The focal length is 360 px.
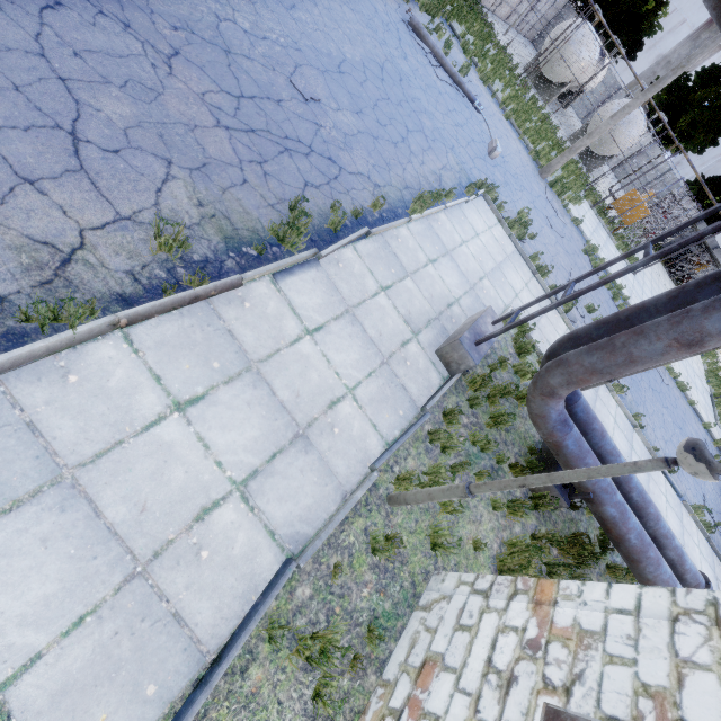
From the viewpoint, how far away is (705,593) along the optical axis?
2795 millimetres

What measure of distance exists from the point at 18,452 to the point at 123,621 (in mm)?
1578

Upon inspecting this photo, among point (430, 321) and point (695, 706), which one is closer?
point (695, 706)

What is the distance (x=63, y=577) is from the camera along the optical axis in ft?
9.04

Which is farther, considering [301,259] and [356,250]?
[356,250]

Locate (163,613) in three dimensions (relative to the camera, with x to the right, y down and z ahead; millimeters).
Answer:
(-1652, 2125, 3029)

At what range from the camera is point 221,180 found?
5.15 m

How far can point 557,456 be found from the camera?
20.6 feet

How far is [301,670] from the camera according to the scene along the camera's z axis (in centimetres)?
348

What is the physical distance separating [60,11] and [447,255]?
7.30 meters

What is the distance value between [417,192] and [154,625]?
29.6ft

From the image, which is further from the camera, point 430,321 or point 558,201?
point 558,201

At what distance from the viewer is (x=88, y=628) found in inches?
108

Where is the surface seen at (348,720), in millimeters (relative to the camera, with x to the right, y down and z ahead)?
(-117, 3567, 3572)

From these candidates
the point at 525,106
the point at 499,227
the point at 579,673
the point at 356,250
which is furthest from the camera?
the point at 525,106

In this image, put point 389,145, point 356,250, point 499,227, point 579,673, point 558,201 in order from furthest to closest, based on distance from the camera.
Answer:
point 558,201
point 499,227
point 389,145
point 356,250
point 579,673

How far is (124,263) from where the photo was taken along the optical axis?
3902 mm

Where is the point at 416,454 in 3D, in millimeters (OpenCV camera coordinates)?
(846, 1427, 5469)

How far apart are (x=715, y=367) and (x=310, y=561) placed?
117ft

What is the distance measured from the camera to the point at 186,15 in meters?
6.02

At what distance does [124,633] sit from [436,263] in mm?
7611

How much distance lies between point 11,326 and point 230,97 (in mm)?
4979

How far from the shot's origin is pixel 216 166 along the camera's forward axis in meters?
5.20
